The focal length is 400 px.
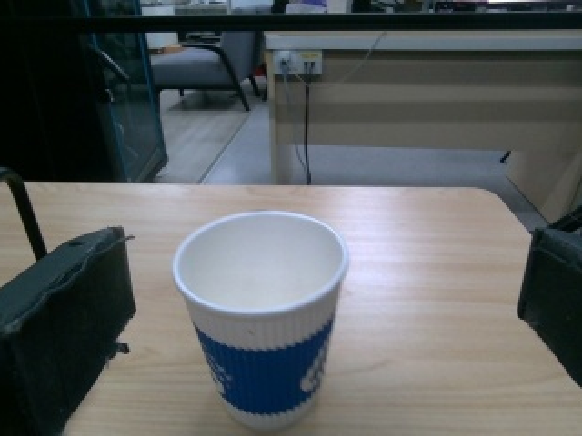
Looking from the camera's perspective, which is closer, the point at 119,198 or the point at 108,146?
the point at 119,198

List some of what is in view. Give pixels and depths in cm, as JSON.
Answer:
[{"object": "desk", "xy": [453, 91], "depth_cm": 138.8}, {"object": "cup", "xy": [262, 313], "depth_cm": 15.0}]

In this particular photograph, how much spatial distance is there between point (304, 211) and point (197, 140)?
238.0 cm

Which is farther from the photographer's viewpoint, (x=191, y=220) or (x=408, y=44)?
(x=408, y=44)

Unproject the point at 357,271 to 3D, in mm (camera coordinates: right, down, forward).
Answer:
(53, 43, 316)

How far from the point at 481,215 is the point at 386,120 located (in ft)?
3.73

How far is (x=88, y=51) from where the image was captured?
135.8cm

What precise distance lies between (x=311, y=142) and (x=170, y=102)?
2.48 metres

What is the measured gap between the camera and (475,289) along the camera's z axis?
295 mm

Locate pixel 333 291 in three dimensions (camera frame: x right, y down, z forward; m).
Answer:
(0.018, 0.030, 0.163)

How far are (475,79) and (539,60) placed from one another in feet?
0.67

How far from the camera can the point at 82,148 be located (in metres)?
1.41

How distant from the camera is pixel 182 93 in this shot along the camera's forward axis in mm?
3825

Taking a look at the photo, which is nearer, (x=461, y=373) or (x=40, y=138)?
(x=461, y=373)

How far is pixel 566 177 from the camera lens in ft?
5.06

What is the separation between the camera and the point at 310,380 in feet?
0.62

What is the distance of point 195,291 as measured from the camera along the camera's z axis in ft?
0.62

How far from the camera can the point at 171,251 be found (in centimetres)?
34.4
